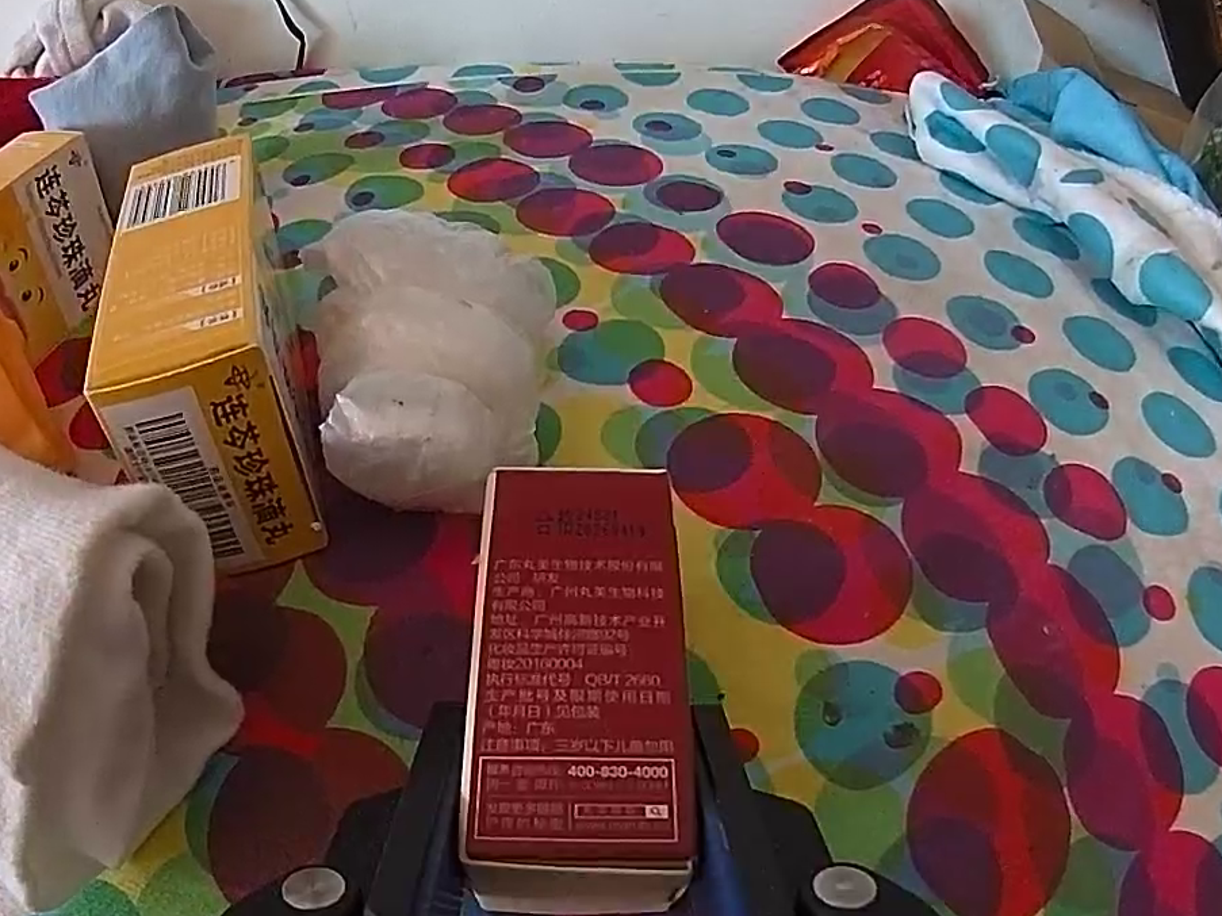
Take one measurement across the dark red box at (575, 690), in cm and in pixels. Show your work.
Physical size ≈ 2.8 cm
Endpoints: (467, 690), (688, 690)
Apparent size = 688 − 467 = 221 px
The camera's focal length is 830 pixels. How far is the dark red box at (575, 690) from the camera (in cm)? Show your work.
Distance from the camera = focal length × physical size ÷ apparent size = 830 × 2.8 ÷ 221 = 10.5 cm
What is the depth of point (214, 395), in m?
0.119
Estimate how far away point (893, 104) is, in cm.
30.0
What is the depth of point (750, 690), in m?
0.136
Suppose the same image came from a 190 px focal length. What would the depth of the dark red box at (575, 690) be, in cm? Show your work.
Distance from the camera = focal length × physical size ÷ apparent size = 190 × 2.8 ÷ 221 = 2.4 cm
